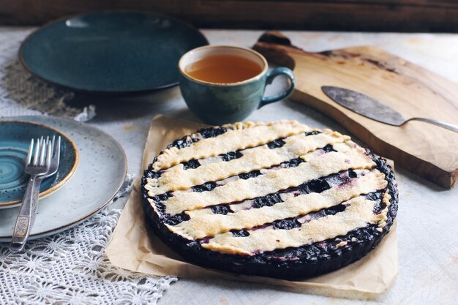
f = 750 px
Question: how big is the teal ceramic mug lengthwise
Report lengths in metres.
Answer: 0.131

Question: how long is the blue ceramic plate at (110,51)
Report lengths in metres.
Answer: 0.258

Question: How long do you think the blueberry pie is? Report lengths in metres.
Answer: 0.253

